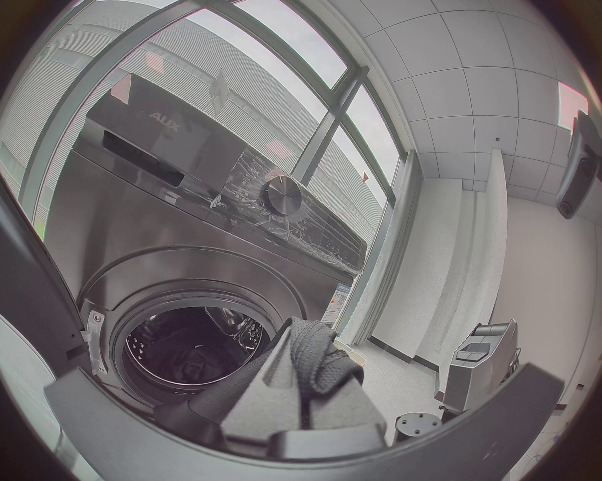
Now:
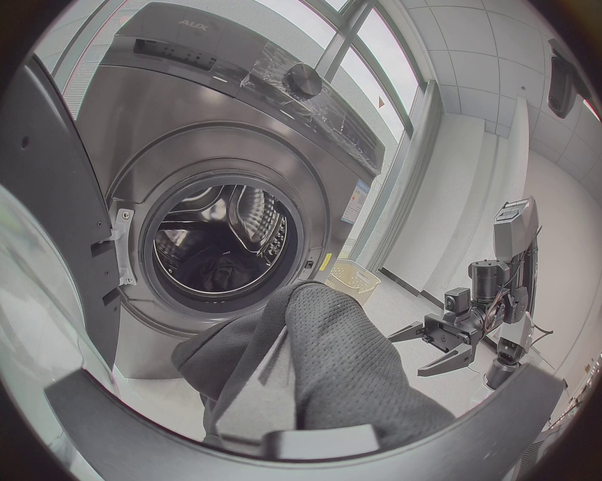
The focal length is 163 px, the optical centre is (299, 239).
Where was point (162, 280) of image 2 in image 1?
[131, 371]
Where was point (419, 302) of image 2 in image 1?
[412, 369]
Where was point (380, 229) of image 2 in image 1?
[367, 298]
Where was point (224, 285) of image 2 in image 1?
[195, 378]
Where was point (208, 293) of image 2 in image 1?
[178, 384]
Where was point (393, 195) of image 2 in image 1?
[379, 264]
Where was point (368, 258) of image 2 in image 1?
[355, 330]
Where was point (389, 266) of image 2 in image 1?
[377, 334]
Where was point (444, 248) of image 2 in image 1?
[433, 310]
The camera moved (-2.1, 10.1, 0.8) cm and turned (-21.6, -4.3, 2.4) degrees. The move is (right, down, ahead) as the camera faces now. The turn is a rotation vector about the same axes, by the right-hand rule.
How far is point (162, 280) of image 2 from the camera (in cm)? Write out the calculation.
In image 1: (131, 371)
Lens distortion: too large to triangulate
Depth: about 25.0 cm
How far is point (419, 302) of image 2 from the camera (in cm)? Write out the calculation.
In image 1: (412, 369)
Lens distortion: too large to triangulate
Depth: about 175.1 cm
